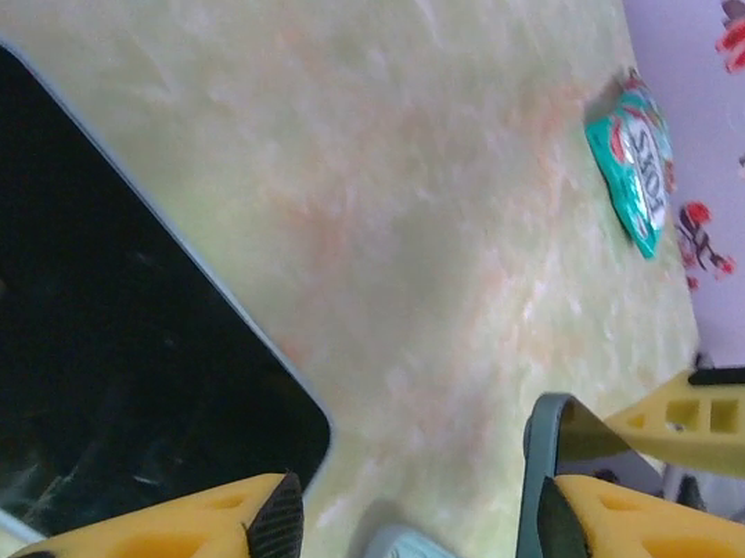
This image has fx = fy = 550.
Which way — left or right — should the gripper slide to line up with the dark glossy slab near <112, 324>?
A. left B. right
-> A
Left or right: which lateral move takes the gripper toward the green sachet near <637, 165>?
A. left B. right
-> B
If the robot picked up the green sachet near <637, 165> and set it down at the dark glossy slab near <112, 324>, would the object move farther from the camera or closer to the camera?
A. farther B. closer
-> B
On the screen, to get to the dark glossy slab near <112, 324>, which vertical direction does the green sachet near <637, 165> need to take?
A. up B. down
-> B
